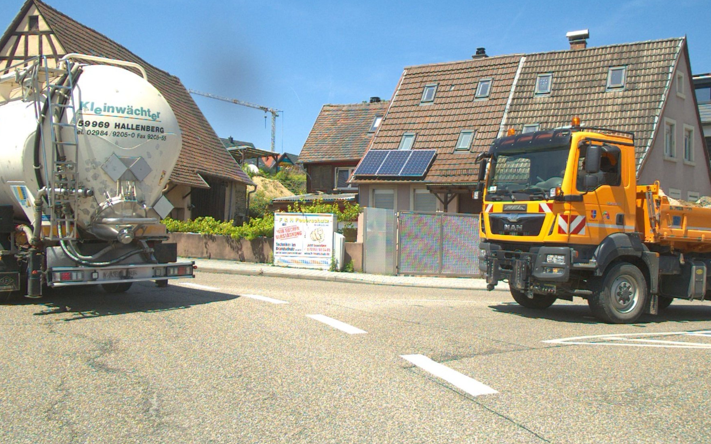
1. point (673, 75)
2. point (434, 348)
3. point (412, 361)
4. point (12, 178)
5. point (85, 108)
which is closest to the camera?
point (412, 361)

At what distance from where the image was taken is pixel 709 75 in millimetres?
31782

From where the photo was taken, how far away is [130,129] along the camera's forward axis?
964 cm

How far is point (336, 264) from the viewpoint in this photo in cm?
1902

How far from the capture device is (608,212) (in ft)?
34.2

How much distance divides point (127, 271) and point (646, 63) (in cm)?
2117

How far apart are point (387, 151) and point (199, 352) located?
19.8m

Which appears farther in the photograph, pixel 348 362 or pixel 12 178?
pixel 12 178

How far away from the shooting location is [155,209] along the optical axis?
33.8 ft

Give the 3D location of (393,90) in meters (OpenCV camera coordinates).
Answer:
(1.68, -5.47, 28.48)

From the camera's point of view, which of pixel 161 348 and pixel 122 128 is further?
pixel 122 128

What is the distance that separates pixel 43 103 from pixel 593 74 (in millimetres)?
21291

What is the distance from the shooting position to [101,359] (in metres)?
6.93

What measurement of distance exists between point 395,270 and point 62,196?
38.2 feet

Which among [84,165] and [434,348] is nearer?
[434,348]

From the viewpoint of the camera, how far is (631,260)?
11454 millimetres

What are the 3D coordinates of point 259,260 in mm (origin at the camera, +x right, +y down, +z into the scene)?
(-2968, 1127, 20121)

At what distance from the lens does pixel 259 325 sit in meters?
8.82

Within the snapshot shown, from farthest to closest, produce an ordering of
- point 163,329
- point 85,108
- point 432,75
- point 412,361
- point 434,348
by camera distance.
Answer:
point 432,75
point 85,108
point 163,329
point 434,348
point 412,361

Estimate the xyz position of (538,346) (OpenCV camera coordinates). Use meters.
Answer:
(2.21, 1.43, 7.91)

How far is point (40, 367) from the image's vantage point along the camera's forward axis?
6589mm

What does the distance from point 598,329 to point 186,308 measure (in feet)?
20.8

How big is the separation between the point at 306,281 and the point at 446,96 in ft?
44.2
